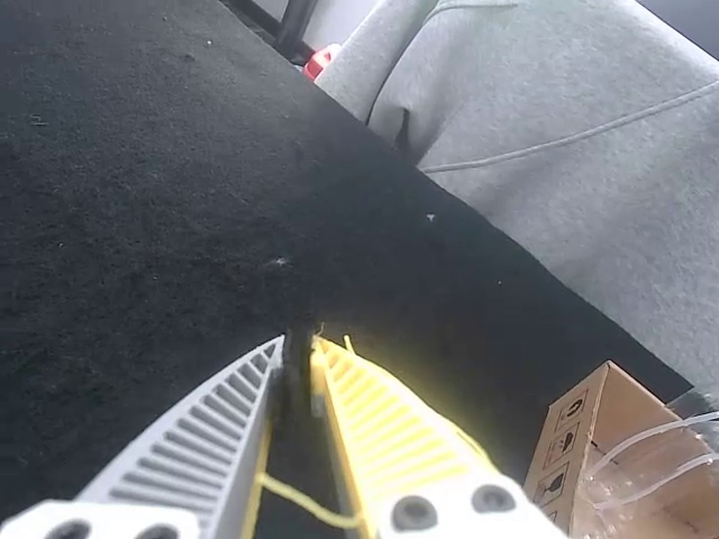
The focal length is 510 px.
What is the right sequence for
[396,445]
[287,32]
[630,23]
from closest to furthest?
[396,445]
[630,23]
[287,32]

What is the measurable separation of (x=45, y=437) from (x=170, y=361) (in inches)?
2.20

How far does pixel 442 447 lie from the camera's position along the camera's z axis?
91 mm

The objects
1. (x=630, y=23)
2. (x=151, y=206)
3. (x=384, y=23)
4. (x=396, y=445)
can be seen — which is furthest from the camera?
(x=384, y=23)

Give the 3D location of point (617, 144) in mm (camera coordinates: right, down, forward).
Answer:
(243, -109, 460)

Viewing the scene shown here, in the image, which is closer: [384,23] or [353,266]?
[353,266]

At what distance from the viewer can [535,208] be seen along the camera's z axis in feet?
1.64

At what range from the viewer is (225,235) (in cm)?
29.7

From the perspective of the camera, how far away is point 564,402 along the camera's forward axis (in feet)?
1.01

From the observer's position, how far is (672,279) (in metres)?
0.46

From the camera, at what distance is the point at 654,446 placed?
28.1cm

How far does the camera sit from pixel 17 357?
0.653ft

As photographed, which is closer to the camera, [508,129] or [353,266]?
[353,266]

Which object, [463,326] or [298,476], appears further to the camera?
[463,326]

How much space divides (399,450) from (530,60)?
1.539 ft

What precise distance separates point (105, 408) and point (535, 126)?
1.417 feet

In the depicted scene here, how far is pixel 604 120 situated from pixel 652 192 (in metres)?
0.08

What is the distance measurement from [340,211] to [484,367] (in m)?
0.14

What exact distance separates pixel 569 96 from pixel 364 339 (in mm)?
325

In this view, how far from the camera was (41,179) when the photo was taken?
0.863ft

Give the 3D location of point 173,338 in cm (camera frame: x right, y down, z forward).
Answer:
(-8.0, 3.4, 23.6)

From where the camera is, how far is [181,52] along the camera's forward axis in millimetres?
415

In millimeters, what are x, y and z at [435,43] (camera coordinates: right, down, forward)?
(87, -219, 504)
